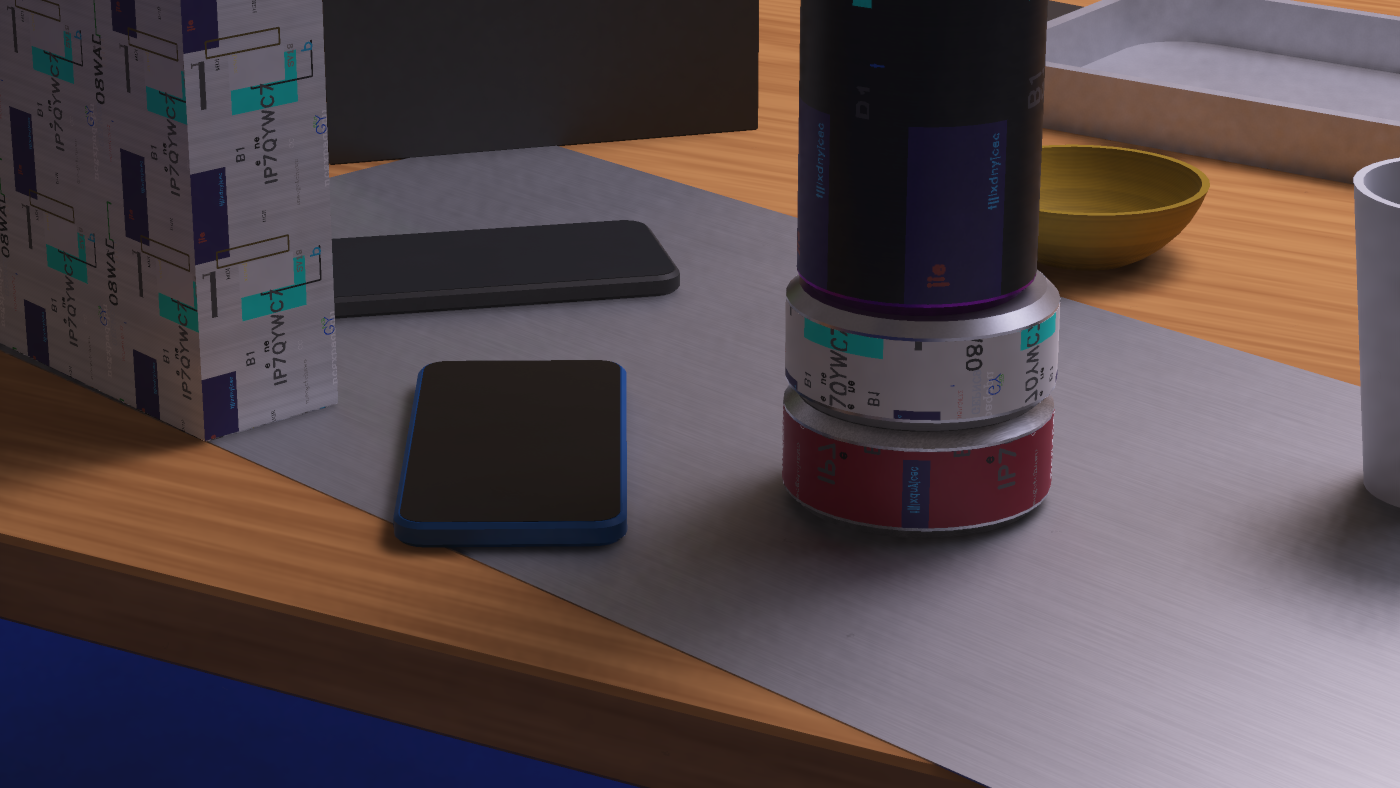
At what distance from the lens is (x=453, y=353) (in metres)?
1.135

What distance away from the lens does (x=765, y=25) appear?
62.64 inches

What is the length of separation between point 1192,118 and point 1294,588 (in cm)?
46.3

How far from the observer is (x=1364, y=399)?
3.297ft

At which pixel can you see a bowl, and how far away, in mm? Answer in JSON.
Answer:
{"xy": [1112, 192], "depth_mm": 1273}

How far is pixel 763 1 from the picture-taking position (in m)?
1.639

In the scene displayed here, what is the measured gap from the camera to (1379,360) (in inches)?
38.96

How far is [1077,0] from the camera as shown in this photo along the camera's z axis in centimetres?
164.3

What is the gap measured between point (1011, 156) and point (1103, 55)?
1.928 ft

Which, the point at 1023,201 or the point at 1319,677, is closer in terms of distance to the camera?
the point at 1319,677

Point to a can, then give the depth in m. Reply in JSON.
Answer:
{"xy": [923, 360], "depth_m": 0.954}

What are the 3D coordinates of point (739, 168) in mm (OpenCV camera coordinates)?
(17, -96, 1355)

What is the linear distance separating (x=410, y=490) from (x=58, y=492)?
0.379 ft

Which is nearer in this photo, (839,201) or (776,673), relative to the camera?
(776,673)

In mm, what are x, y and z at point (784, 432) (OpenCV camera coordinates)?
(27, 12, 1002)

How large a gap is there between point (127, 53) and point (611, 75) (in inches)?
15.01

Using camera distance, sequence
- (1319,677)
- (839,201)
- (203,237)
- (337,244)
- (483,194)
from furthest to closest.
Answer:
(483,194)
(337,244)
(203,237)
(839,201)
(1319,677)

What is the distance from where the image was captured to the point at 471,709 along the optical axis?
90.7 cm

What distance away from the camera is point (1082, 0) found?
1.643m
